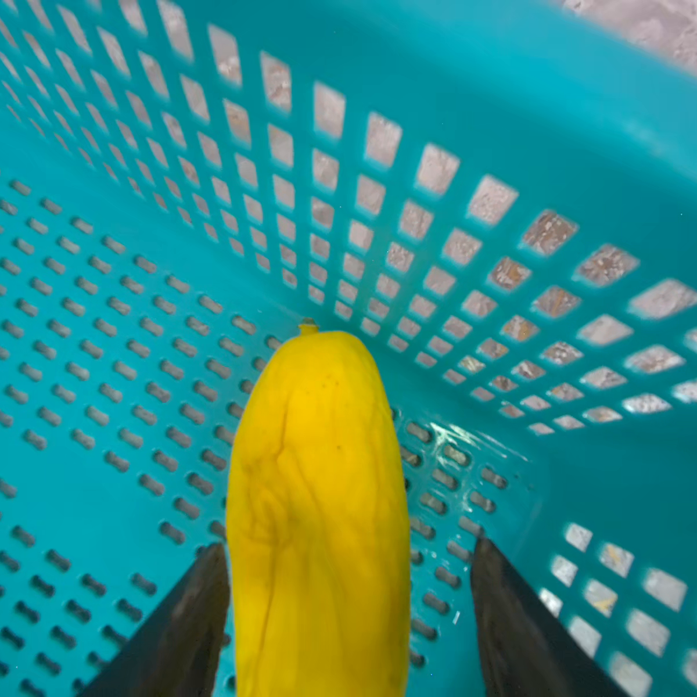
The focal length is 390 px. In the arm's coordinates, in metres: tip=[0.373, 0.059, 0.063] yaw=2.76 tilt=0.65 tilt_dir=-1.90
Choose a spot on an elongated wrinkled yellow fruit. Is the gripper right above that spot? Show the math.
Elongated wrinkled yellow fruit: pixel (318, 516)
Spot straight below the gripper: (342, 560)
Error right in the picture ≈ -0.006 m
Error up in the picture ≈ 0.009 m
Picture right, in the arm's axes = (cos(yaw), sin(yaw)) = (cos(2.76), sin(2.76)) = (-0.928, 0.372)
Picture up, in the arm's axes = (-sin(yaw), cos(yaw)) = (-0.372, -0.928)
Move = error right * picture right + error up * picture up = -0.006 * (-0.928, 0.372) + 0.009 * (-0.372, -0.928) = (0.002, -0.011) m
Goal = tip + move = (0.373, 0.059) + (0.002, -0.011) = (0.375, 0.048) m
Distance to move = sqrt(0.002^2 + (-0.011)^2) = 0.011 m
Lined up (within 0.02 m)? 0.011 < 0.02, so yes
